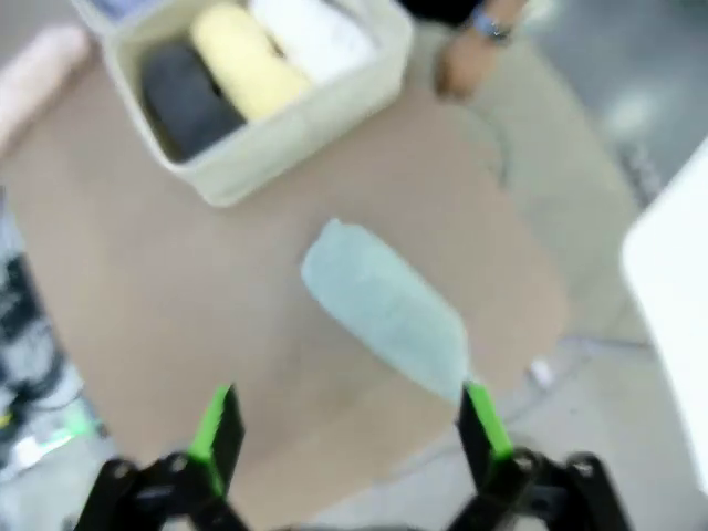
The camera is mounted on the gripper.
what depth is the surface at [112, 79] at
Maybe 467 millimetres.
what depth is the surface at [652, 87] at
Maybe 1539 millimetres.
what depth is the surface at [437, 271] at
Maybe 470 millimetres.
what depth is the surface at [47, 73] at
Maybe 405 millimetres.
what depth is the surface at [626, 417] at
Maybe 1406 millimetres.
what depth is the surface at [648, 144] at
Maybe 1515 millimetres.
